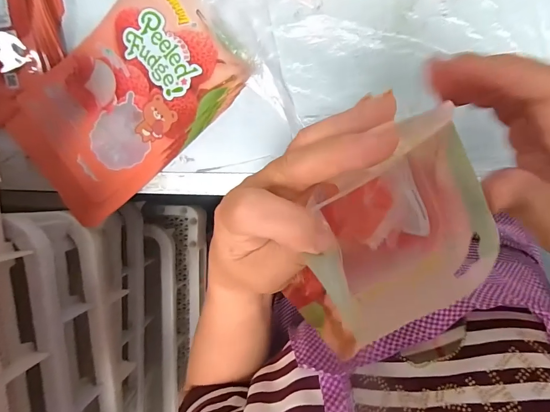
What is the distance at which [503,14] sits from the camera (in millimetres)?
294

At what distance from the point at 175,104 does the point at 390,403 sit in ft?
1.119

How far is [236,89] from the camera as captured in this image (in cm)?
35.2

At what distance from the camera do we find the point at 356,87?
0.334 m

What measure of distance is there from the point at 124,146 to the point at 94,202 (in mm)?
71

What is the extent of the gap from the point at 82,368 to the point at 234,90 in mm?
366

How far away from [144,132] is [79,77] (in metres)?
0.101

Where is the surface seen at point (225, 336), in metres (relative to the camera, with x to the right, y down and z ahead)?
(-0.040, 0.110, 0.281)

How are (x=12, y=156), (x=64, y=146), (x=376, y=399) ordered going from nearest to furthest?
(x=376, y=399) < (x=64, y=146) < (x=12, y=156)

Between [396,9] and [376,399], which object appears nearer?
[376,399]

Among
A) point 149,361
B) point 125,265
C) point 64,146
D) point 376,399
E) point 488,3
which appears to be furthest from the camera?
point 149,361

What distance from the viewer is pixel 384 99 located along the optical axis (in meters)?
0.136

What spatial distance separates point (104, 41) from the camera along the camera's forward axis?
0.383 metres

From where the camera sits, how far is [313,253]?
137 mm

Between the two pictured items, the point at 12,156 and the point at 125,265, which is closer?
the point at 12,156

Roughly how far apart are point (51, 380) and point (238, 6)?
1.379ft

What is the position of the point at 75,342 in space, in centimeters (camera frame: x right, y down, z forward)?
(-22.8, 15.7, 39.5)

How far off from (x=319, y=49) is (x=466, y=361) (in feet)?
0.997

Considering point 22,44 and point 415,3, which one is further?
point 22,44

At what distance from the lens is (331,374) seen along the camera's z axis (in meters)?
0.210

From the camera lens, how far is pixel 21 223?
328 millimetres

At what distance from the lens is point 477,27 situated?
11.76 inches

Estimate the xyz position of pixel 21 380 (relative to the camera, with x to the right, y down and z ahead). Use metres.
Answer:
(-0.241, 0.166, 0.333)
